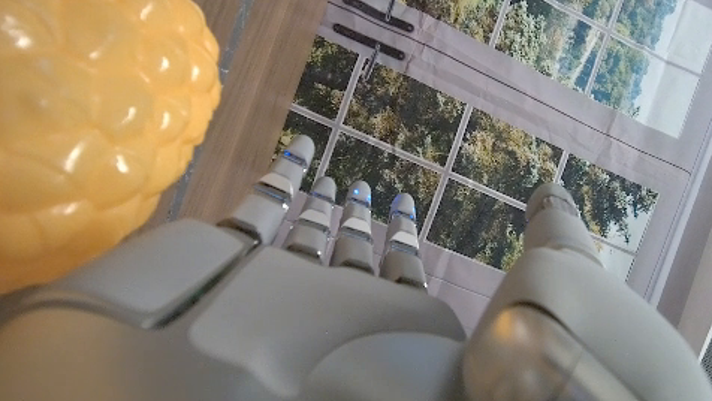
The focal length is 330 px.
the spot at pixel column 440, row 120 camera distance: 54.8 centimeters
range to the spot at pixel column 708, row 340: 54.4 centimeters
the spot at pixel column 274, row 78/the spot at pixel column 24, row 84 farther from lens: the spot at pixel column 274, row 78
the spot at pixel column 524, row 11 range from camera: 53.1 centimeters
